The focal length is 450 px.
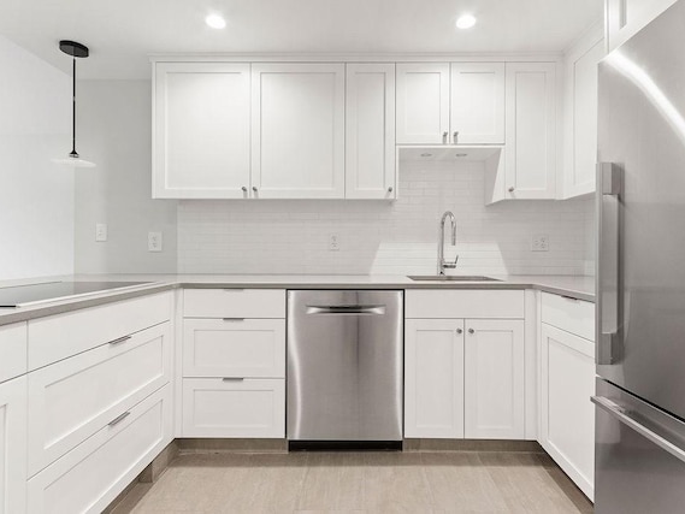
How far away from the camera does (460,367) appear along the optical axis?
231cm

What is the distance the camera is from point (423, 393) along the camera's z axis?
2.31 metres

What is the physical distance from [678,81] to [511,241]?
2.09 m

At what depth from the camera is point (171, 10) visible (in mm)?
2208

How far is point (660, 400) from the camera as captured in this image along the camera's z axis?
3.18 ft

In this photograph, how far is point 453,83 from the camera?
2.62 metres

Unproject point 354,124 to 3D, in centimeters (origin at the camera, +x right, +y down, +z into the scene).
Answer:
(7, -78, 264)

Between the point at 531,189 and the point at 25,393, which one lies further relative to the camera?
the point at 531,189

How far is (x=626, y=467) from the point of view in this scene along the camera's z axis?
3.61 ft

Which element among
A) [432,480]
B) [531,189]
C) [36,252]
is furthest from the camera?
[36,252]

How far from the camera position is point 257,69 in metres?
2.66

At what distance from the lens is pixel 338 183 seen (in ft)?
8.72

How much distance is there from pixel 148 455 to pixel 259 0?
2.14 metres

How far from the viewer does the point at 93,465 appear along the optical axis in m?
1.63

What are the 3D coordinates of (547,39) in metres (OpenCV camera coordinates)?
(1.13, -1.20, 2.44)

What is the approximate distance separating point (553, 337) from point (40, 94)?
3843mm

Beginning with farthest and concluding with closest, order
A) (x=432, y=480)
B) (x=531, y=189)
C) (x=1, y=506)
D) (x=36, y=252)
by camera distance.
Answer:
(x=36, y=252)
(x=531, y=189)
(x=432, y=480)
(x=1, y=506)

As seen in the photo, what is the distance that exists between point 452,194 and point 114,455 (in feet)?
7.55

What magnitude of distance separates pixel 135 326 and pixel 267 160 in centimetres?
121

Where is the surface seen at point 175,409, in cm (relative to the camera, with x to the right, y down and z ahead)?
(-86, 79, 235)

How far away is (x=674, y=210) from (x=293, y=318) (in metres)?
1.75

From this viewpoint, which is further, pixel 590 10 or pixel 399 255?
pixel 399 255
